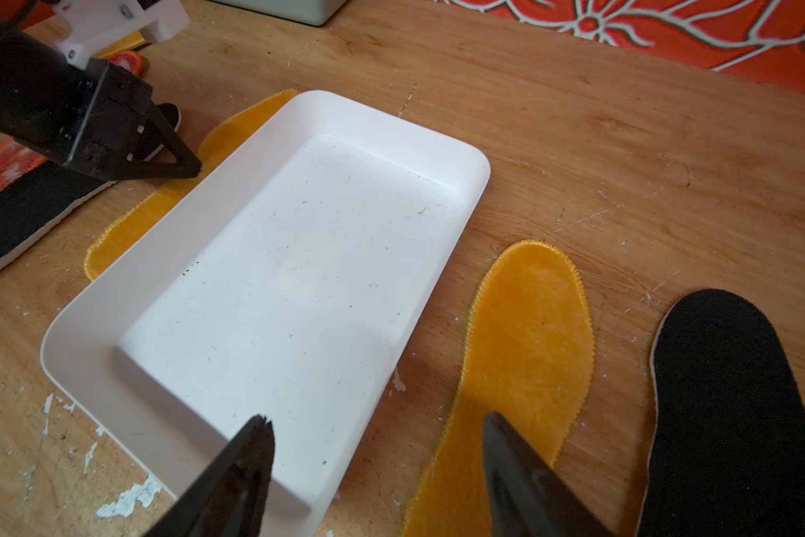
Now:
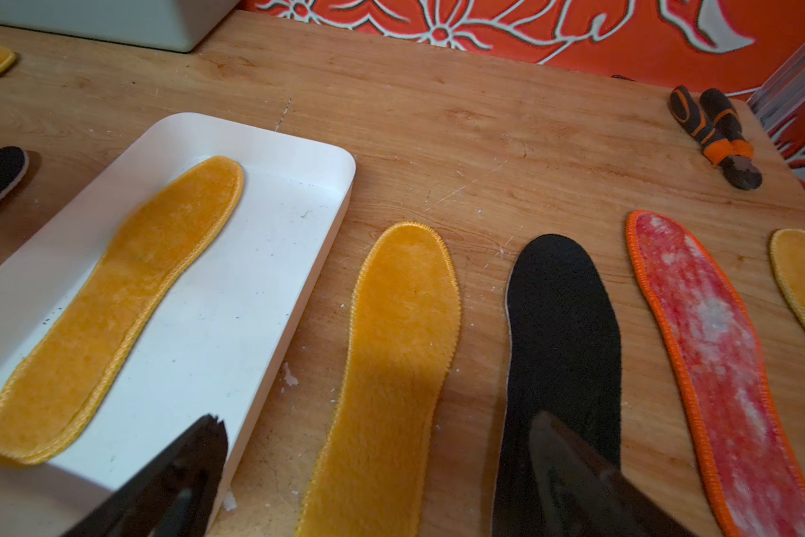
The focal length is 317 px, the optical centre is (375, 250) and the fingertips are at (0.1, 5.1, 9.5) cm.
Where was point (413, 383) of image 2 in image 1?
[533, 426]
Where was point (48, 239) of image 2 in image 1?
[200, 198]
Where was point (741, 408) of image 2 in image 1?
out of view
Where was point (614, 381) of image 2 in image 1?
[798, 497]
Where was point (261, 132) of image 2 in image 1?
[389, 118]
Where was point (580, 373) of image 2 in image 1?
[748, 473]
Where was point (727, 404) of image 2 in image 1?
out of view
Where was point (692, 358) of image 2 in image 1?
out of view
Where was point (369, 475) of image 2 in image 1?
[479, 512]
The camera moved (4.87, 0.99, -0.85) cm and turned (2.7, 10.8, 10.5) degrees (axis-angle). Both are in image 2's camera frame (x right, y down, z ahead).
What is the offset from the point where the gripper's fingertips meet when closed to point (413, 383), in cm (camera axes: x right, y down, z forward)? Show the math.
Same point in image 1: (533, 426)
Lens distortion: small
Without the rotation = (533, 426) rotated by (-2.7, -10.8, -10.5) degrees = (495, 406)
Parallax in x = 495 − 413 = 82 px
Pixels from centre = 495 − 375 = 120 px
Depth = (focal length × move right − pixels from centre × move ahead) ÷ parallax = (317 × 4.87 − 120 × (-0.85)) ÷ 82 = (1543.79 − (-102)) ÷ 82 = 1645.79 ÷ 82 = 20.1 cm
Right of the camera ≈ 2.4 cm
Down from the camera ≈ 7.8 cm
Offset = (right, down, depth) − fingertips = (2.4, 7.8, 20.1) − (0.1, 5.1, 9.5) = (2.3, 2.7, 10.6) cm
Would closing now pinch that exact spot? no
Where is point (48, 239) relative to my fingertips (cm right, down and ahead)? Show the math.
Same point in image 1: (200, 198)
Lens distortion: small
Without the rotation = (200, 198) rotated by (-2.7, -10.8, -10.5) degrees = (107, 250)
Parallax in x = 107 − 48 = 59 px
Pixels from centre = 107 − 375 = -268 px
Depth = (focal length × move right − pixels from centre × move ahead) ÷ parallax = (317 × 4.87 − (-268) × (-0.85)) ÷ 59 = (1543.79 − 227.8) ÷ 59 = 1315.99 ÷ 59 = 22.3 cm
Right of the camera = (x − centre x) × depth ÷ focal length = (48 − 375) × 22.3 ÷ 317 = -23.0 cm
Down from the camera = (y − centre y) × depth ÷ focal length = (239 − 250) × 22.3 ÷ 317 = -0.8 cm
Offset = (right, down, depth) − fingertips = (-23.0, -0.8, 22.3) − (0.1, 5.1, 9.5) = (-23.1, -5.9, 12.8) cm
Would closing now pinch that exact spot? no
